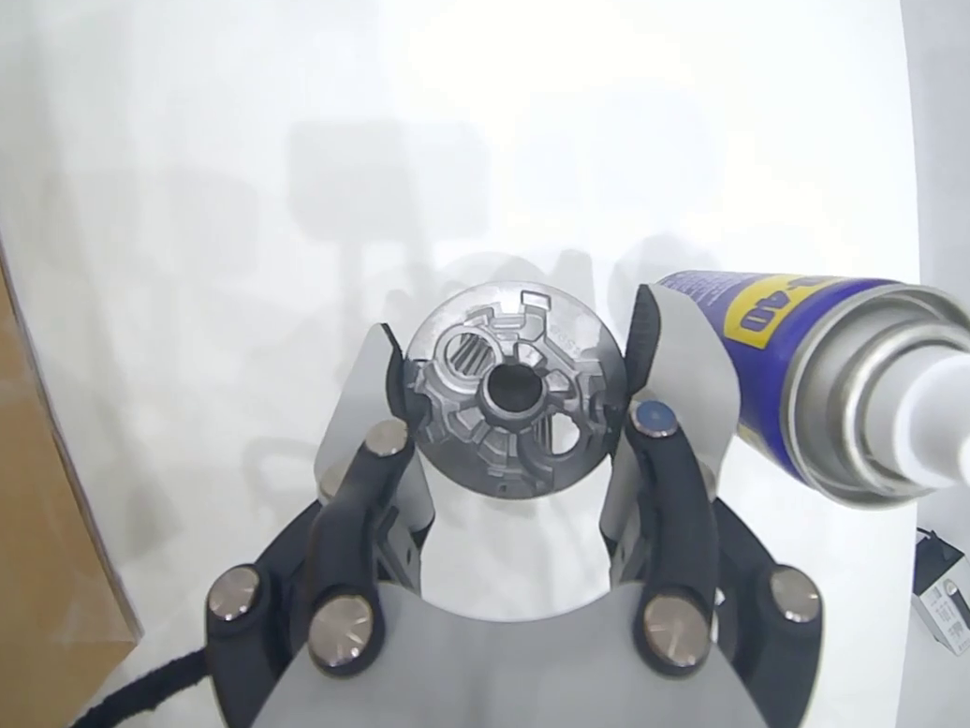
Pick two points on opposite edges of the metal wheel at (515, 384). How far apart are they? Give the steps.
Actual span ~ 5.1 cm
Edges: (515, 282), (515, 497)
Span in the image = 497 - 282 = 215 px
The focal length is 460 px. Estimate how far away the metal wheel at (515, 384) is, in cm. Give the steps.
Distance = focal length * actual span / span in the image = 460 * 5.1 / 215 = 10.9 cm
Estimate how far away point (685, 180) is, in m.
0.168
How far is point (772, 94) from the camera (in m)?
0.165
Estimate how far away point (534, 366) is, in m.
0.106
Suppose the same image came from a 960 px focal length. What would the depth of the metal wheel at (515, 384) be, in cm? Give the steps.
Distance = focal length * actual span / span in the image = 960 * 5.1 / 215 = 22.8 cm
